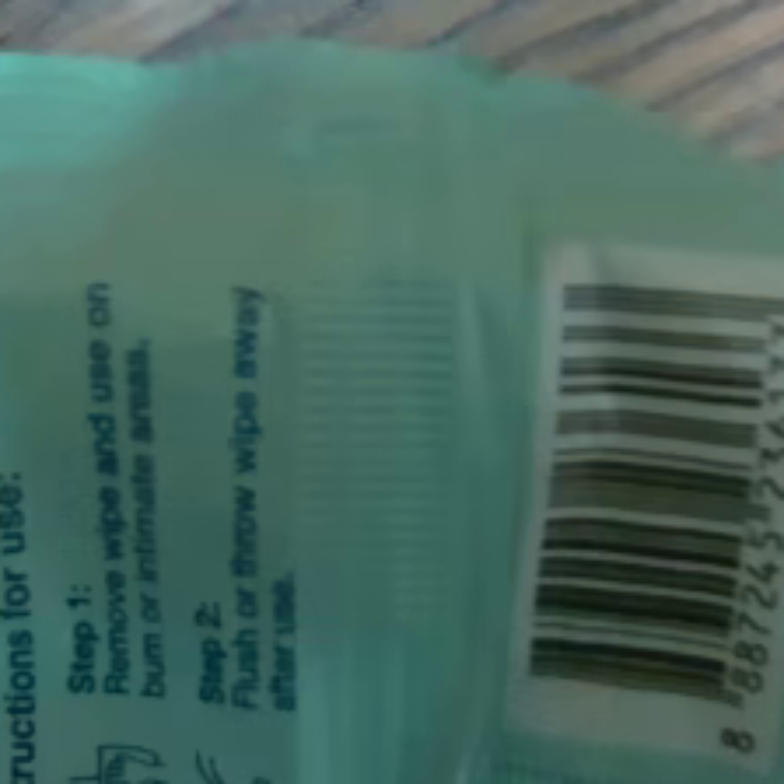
Input: To drag the pale green printed packet at <306, 428> away from the barcode, should I pull it leftward in the picture? Return JSON.
Output: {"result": "yes"}
Input: Which half of the photo should I crop off to remove the barcode, right or left? Return JSON.
Output: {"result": "right"}
